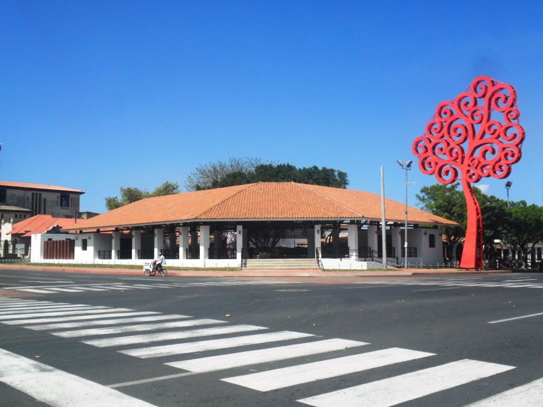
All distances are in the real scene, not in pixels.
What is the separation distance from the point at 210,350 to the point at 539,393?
4.63 m

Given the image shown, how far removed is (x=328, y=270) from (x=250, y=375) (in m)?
32.4

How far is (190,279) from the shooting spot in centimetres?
2891

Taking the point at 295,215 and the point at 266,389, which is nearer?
the point at 266,389

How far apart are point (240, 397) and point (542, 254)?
75743 millimetres

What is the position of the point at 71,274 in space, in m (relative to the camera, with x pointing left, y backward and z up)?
(14.28, -36.94, -5.06)

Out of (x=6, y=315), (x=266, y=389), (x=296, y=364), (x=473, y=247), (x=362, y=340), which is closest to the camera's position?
(x=266, y=389)

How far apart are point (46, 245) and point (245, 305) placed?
2071 inches

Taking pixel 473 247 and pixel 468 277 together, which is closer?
pixel 468 277

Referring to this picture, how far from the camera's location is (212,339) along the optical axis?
356 inches

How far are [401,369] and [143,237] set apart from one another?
5037 cm

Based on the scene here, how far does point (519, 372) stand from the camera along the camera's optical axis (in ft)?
21.8

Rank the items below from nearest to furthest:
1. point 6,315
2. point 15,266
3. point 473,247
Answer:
point 6,315 → point 473,247 → point 15,266

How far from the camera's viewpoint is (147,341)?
8945mm

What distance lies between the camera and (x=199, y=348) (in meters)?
8.23

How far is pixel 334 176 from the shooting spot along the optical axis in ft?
253

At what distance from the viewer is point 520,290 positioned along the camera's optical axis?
19.6 meters

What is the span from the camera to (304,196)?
47.1 meters

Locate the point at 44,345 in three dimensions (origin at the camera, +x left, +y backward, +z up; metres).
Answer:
(3.78, -8.59, -2.37)

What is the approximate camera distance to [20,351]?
26.6ft

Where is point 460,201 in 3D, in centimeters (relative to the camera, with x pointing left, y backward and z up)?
(-2025, -5547, 20)

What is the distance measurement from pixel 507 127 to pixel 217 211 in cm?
2287

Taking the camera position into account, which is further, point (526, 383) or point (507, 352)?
point (507, 352)
